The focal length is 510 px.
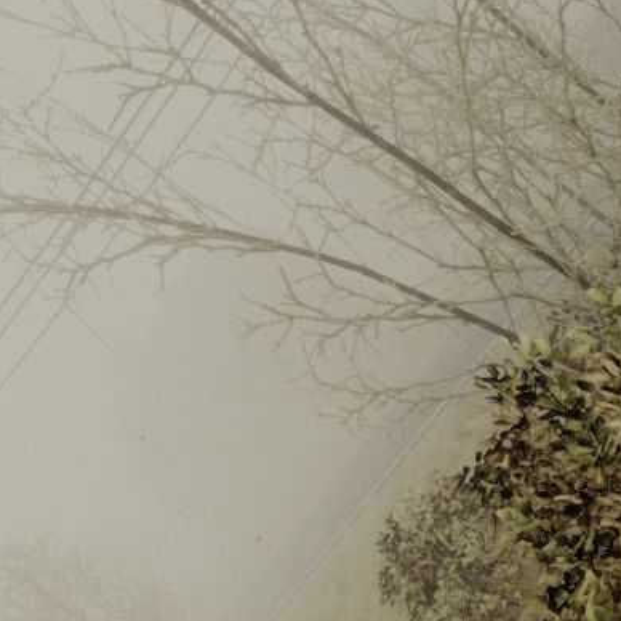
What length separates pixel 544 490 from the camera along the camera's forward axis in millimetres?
3883

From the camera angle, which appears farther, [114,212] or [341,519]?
[341,519]

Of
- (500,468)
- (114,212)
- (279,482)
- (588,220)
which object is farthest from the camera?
(279,482)

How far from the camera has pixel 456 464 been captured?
43.4ft

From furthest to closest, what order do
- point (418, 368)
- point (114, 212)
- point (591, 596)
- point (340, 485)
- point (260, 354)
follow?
point (260, 354)
point (418, 368)
point (340, 485)
point (114, 212)
point (591, 596)

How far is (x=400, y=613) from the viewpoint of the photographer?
10.4 meters

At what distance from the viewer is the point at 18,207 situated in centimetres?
661

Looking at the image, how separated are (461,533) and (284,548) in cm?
1894

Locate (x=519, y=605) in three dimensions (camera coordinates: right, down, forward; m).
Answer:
(3.12, 4.41, 7.78)

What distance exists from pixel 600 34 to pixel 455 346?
19084 millimetres

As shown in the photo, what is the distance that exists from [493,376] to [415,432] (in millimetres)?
15193

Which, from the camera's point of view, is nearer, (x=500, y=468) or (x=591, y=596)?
(x=591, y=596)

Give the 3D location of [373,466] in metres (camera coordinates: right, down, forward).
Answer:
(2.43, 6.04, 19.99)

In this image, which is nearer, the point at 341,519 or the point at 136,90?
the point at 136,90

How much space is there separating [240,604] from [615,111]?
26.7 meters

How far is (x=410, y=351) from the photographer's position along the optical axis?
98.4ft

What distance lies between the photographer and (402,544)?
7471 mm

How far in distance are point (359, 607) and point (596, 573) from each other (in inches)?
400

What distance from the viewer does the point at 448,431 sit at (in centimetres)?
1587
